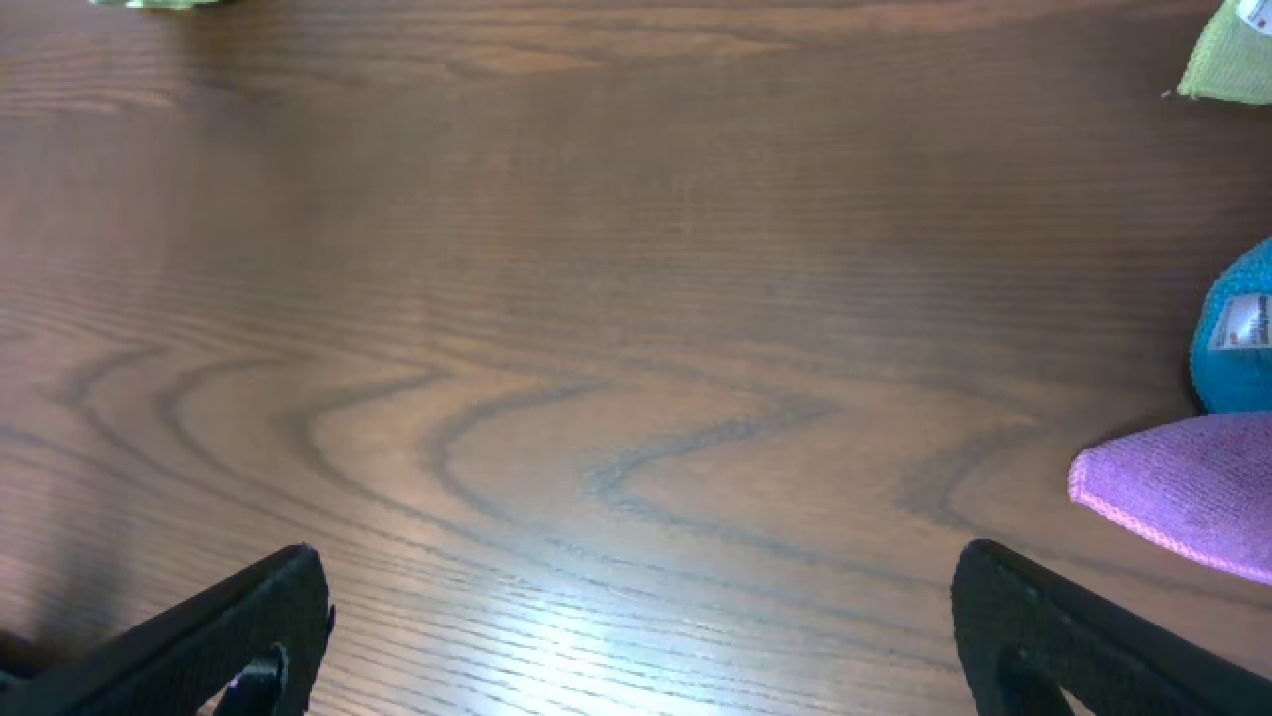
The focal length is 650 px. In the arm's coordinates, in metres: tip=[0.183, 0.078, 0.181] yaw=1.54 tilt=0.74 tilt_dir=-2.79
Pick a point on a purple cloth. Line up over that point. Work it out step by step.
Purple cloth: pixel (1177, 478)
Spot straight below the gripper: (778, 545)
Error right in the picture ~ 0.138 m
Error up in the picture ~ 0.025 m
Picture right, in the arm's axes = (cos(yaw), sin(yaw)) = (cos(1.54), sin(1.54)) = (0.031, 1.000)
Picture up, in the arm's axes = (-sin(yaw), cos(yaw)) = (-1.000, 0.031)
Move = error right * picture right + error up * picture up = 0.138 * (0.031, 1.000) + 0.025 * (-1.000, 0.031) = (-0.021, 0.139) m
Goal = tip + move = (0.183, 0.078) + (-0.021, 0.139) = (0.162, 0.217) m
Distance to move = sqrt((-0.021)**2 + 0.139**2) = 0.141 m
Already lined up (within 0.02 m)? 0.141 >= 0.02, so no
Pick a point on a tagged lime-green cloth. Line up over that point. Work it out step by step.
Tagged lime-green cloth: pixel (1229, 66)
Spot straight below the gripper: (778, 545)
Error right in the picture ~ 0.178 m
Error up in the picture ~ 0.178 m
Picture right, in the arm's axes = (cos(yaw), sin(yaw)) = (cos(1.54), sin(1.54)) = (0.031, 1.000)
Picture up, in the arm's axes = (-sin(yaw), cos(yaw)) = (-1.000, 0.031)
Move = error right * picture right + error up * picture up = 0.178 * (0.031, 1.000) + 0.178 * (-1.000, 0.031) = (-0.172, 0.184) m
Goal = tip + move = (0.183, 0.078) + (-0.172, 0.184) = (0.011, 0.262) m
Distance to move = sqrt((-0.172)**2 + 0.184**2) = 0.252 m
Already lined up (within 0.02 m)? 0.252 >= 0.02, so no
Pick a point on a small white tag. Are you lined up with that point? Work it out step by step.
Small white tag: pixel (1239, 335)
Spot straight below the gripper: (778, 545)
Error right in the picture ~ 0.168 m
Error up in the picture ~ 0.075 m
Picture right, in the arm's axes = (cos(yaw), sin(yaw)) = (cos(1.54), sin(1.54)) = (0.031, 1.000)
Picture up, in the arm's axes = (-sin(yaw), cos(yaw)) = (-1.000, 0.031)
Move = error right * picture right + error up * picture up = 0.168 * (0.031, 1.000) + 0.075 * (-1.000, 0.031) = (-0.070, 0.170) m
Goal = tip + move = (0.183, 0.078) + (-0.070, 0.170) = (0.113, 0.248) m
Distance to move = sqrt((-0.070)**2 + 0.170**2) = 0.184 m
Lined up (within 0.02 m)? 0.184 >= 0.02, so no
